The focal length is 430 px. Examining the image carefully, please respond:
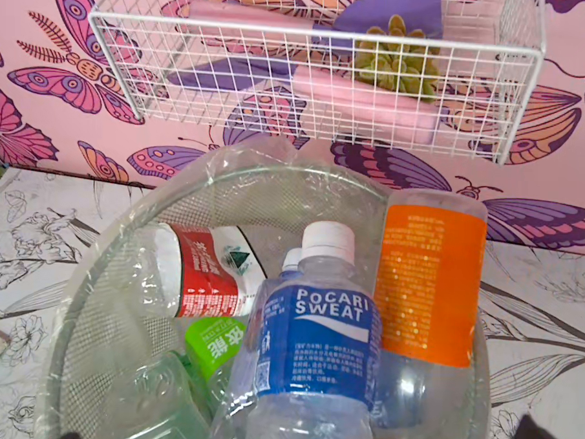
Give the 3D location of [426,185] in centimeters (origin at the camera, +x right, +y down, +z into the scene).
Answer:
(17.7, -4.2, 57.2)

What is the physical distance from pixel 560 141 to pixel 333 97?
320mm

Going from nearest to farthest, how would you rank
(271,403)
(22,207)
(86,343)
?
(271,403) → (86,343) → (22,207)

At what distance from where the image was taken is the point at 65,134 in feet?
2.278

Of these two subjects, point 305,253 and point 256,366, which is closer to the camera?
point 256,366

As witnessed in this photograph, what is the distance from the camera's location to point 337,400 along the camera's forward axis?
0.191 meters

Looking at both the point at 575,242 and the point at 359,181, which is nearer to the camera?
the point at 359,181

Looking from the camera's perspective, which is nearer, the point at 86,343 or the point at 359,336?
the point at 359,336

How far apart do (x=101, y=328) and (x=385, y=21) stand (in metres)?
0.298

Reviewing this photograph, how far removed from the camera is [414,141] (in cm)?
27.8

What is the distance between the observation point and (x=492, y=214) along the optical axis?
58.1 centimetres

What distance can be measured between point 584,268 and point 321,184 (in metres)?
0.442

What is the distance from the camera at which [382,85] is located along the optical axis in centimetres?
29.1

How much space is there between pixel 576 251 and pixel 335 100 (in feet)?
1.571

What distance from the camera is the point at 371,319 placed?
0.213 metres

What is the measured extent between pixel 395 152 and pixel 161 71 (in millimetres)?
311

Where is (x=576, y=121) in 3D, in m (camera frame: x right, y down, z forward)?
(0.296, -0.095, 0.447)

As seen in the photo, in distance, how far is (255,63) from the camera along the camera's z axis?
1.050 feet

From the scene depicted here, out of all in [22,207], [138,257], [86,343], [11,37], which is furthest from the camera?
[22,207]

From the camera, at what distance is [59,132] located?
69.5 centimetres

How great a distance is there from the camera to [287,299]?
8.34 inches

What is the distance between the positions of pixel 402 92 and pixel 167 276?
0.634ft

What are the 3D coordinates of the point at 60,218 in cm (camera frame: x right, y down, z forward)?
(-36.8, -0.2, 69.9)
